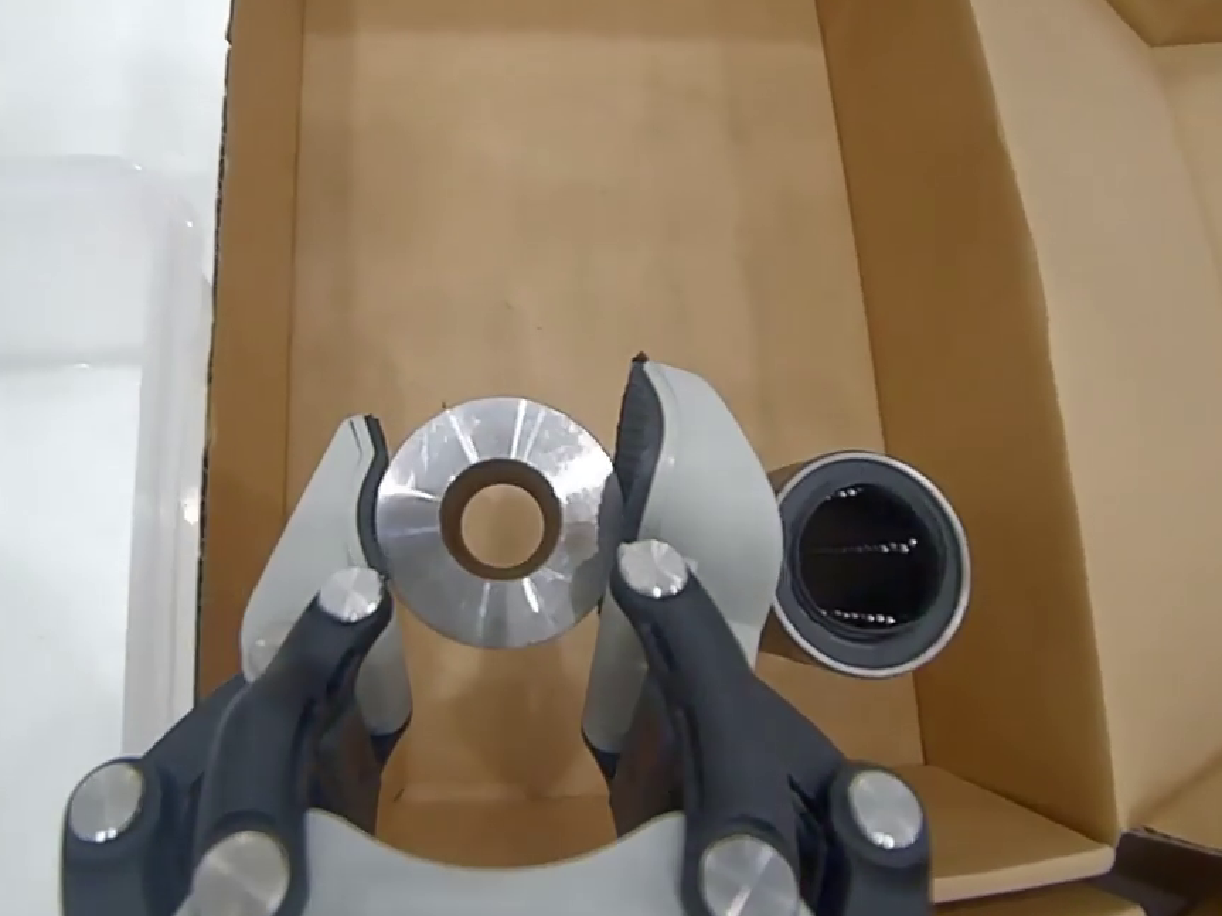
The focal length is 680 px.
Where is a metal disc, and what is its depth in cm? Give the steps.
Location: (501, 439)
Opposite edges: (496, 398), (496, 647)
Apparent span = 647 - 398 = 249 px
Physical span ≈ 4.0 cm
Distance from the camera = focal length × physical span / apparent span = 680 × 4.0 / 249 = 10.9 cm
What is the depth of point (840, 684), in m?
0.218
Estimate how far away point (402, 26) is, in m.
0.251
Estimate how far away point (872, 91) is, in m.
0.239
